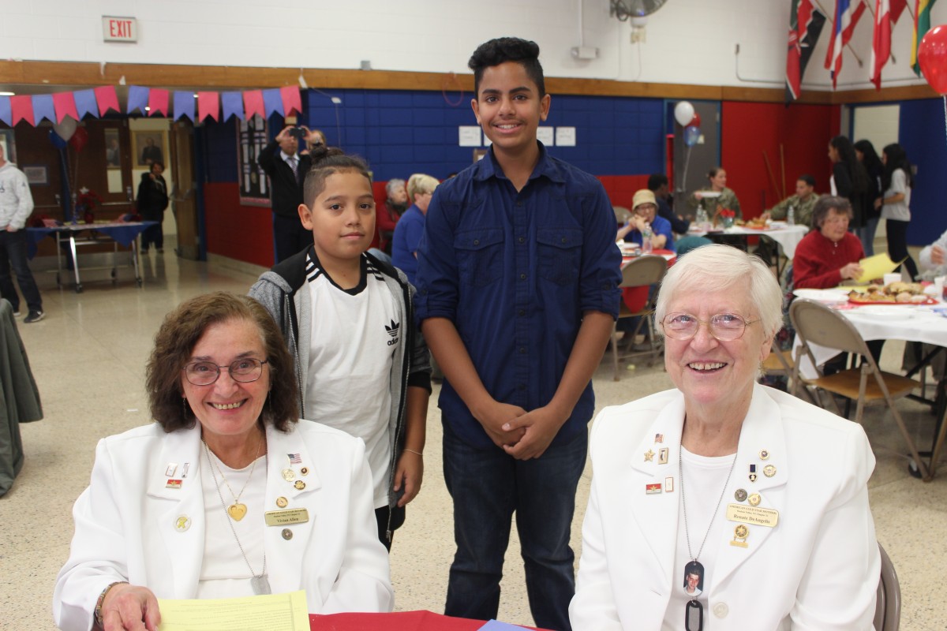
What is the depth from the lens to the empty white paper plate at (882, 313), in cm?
390.8
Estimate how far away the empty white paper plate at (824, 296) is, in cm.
439.5
